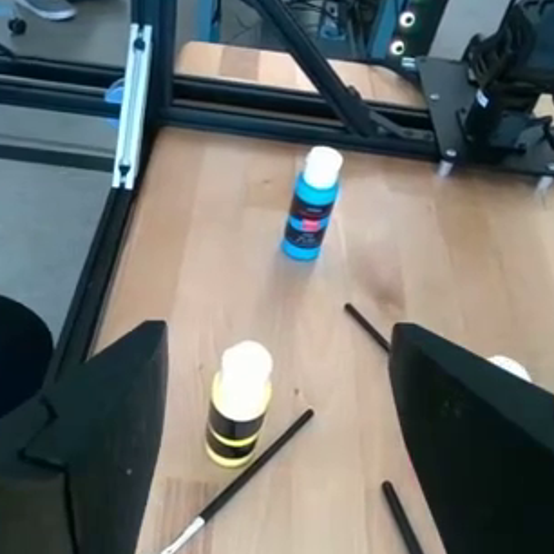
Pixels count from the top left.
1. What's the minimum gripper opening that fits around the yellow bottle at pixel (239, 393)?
31 mm
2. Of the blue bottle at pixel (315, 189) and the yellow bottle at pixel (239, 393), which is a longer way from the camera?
the blue bottle
